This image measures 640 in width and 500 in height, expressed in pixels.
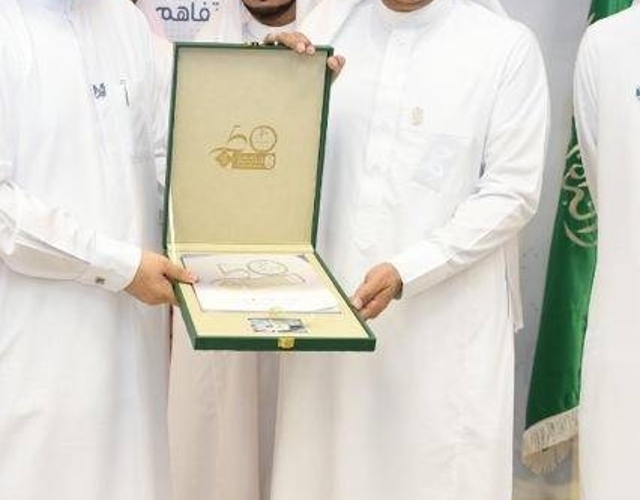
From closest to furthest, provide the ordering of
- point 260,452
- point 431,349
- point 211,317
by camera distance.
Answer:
point 211,317, point 431,349, point 260,452

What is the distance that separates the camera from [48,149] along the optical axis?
2.38m

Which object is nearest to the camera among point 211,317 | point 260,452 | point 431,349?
point 211,317

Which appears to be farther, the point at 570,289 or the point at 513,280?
the point at 570,289

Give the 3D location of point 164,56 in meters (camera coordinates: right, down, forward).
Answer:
(-0.46, -0.58, 3.40)

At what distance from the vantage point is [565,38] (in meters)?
4.22

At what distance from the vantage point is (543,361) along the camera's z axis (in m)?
4.01

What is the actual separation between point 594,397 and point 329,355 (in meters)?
0.58

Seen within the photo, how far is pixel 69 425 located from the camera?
7.90 ft

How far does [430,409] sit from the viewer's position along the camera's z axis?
260cm

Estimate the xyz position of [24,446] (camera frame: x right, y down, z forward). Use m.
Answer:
(-0.61, 0.40, 2.39)

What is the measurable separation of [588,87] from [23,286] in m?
1.33

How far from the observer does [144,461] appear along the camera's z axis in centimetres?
252

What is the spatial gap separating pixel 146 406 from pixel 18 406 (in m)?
0.29

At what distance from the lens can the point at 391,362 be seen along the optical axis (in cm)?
261

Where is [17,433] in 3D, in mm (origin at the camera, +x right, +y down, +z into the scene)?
(-624, 377, 2384)

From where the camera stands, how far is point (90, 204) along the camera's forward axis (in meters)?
2.43

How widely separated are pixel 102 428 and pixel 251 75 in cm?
81

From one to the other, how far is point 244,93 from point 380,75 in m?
0.35

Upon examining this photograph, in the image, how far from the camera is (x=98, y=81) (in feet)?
8.05

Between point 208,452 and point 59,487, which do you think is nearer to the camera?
point 59,487

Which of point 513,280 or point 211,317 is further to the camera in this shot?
point 513,280

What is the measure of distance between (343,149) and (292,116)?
20cm
